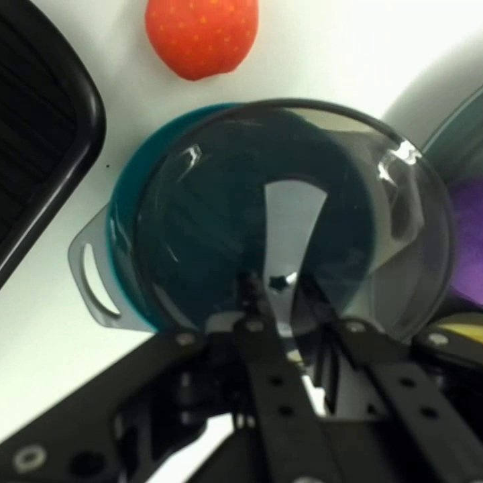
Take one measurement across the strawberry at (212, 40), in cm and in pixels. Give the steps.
Real size ≈ 5.0 cm
Edge pixels: (149, 40), (254, 40)
Apparent size = 254 − 149 = 105 px
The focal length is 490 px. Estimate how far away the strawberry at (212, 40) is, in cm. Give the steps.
Distance from the camera = focal length × real size ÷ apparent size = 490 × 5.0 ÷ 105 = 23.3 cm
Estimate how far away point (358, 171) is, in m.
0.159
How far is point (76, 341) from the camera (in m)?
0.324
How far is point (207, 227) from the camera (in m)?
0.168
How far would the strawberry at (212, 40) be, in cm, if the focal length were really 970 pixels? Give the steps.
Distance from the camera = focal length × real size ÷ apparent size = 970 × 5.0 ÷ 105 = 46.2 cm
